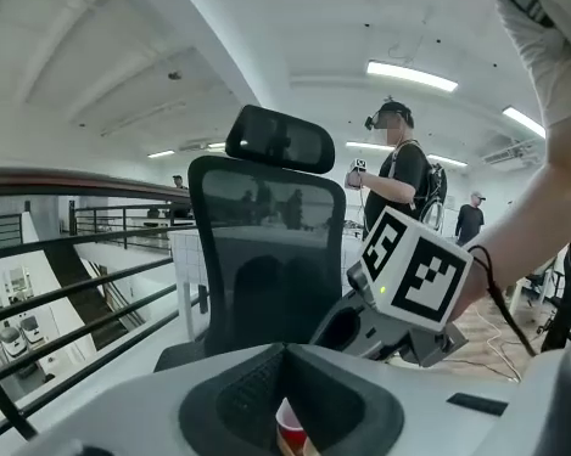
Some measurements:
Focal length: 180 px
### Could you estimate how far pixel (317,286) is from the camera, in m? Answer in a sentence.
From the lens, pixel (317,286) is about 0.57 m away.

### So how far away from us is pixel (134,315) in this picture, in m? Answer in a sentence.
Relative to the camera, pixel (134,315) sits at a depth of 2.97 m.

### How far into the scene is pixel (427,361), counting from the camera, in m? Answer in a sentence.
Pixel (427,361) sits 0.12 m from the camera.

### How much farther away does pixel (166,134) sit than pixel (419,111), in m? Answer in a sentence.
The depth gap between pixel (419,111) and the farther pixel (166,134) is 1.69 m.

### Tell me how far into the scene pixel (212,114) sits, measured from the camera. Use m. Answer in a sentence.
Along the camera's viewing axis, pixel (212,114) is 4.19 m out.

### What is the distance between the camera and pixel (256,128), in m? Answer in a sentence.
Relative to the camera, pixel (256,128) sits at a depth of 0.52 m.

